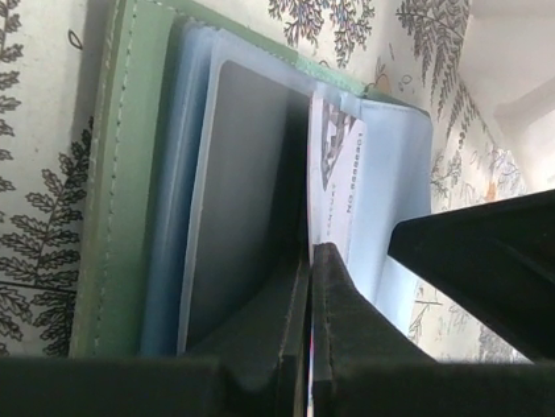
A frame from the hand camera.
Q: In this image, is pixel (363, 112) over 10 cm away from the camera?
A: yes
Q: What is the direct line distance between pixel (364, 50) and pixel (280, 144)?
A: approximately 6.1 cm
Q: Checking: how far is pixel (392, 91) from my camera right now?
A: approximately 19.9 cm
Q: Tell me how far into the scene pixel (280, 144) sits, measured from the camera.
A: approximately 13.4 cm
